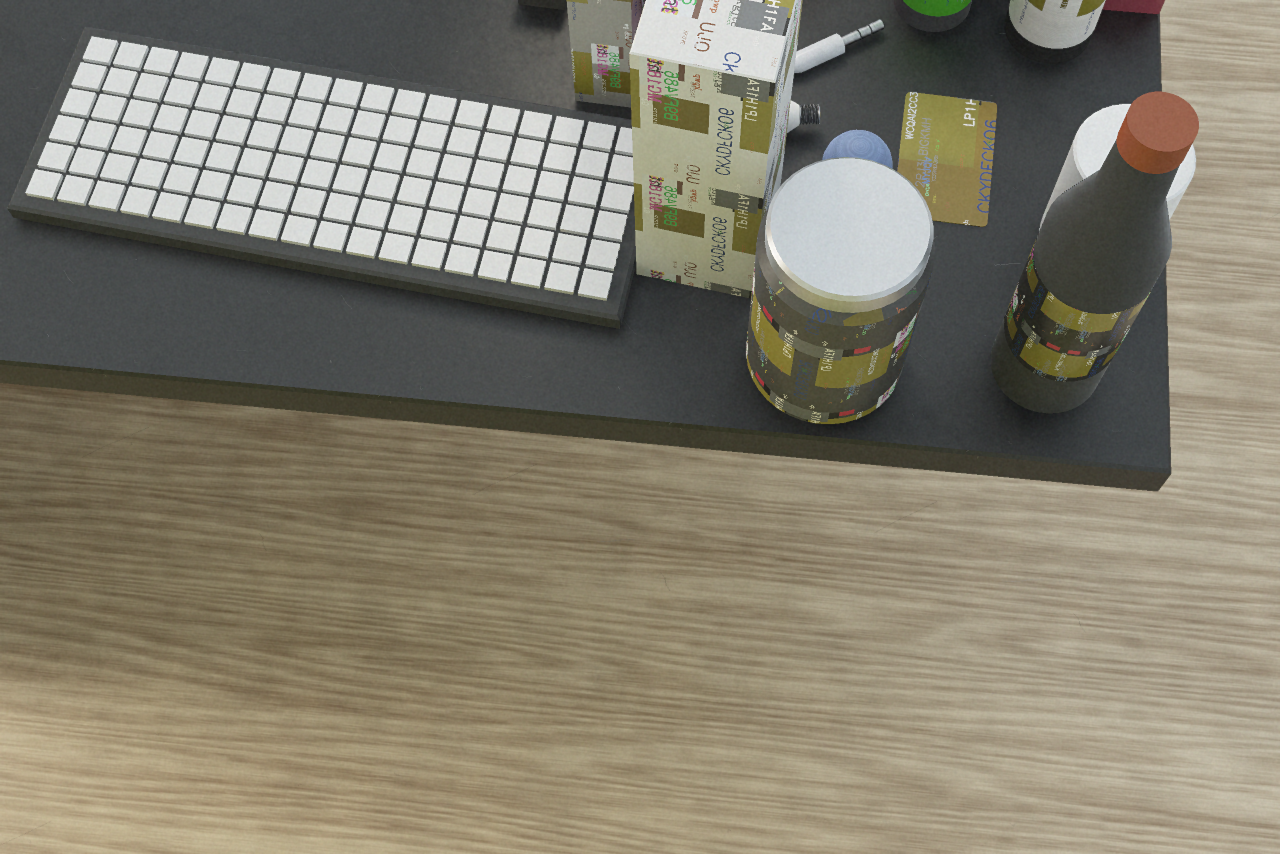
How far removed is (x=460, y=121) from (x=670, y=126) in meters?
0.206

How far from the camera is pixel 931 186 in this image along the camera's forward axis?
93.9 cm

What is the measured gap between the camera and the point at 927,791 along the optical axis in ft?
4.905

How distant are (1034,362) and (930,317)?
84mm

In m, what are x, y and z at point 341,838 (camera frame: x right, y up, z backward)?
(-0.272, -0.375, -1.486)

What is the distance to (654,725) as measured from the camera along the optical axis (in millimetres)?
1524

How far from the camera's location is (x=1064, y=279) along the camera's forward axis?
2.506ft

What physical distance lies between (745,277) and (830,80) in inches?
6.23

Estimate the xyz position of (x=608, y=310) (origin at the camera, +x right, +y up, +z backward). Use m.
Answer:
(-0.017, 0.064, -0.895)

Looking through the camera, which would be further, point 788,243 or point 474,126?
point 474,126

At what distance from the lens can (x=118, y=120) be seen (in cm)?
94.8

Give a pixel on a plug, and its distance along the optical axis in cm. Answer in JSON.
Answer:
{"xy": [832, 47], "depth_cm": 96.7}

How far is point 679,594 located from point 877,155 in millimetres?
745

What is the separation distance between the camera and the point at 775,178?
0.873m

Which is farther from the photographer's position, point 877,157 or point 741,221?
point 877,157

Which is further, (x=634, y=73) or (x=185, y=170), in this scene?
(x=185, y=170)

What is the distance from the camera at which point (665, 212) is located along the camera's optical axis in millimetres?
850

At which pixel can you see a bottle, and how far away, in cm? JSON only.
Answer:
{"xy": [1094, 263], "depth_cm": 74.7}

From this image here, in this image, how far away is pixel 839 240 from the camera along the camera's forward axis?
766 mm
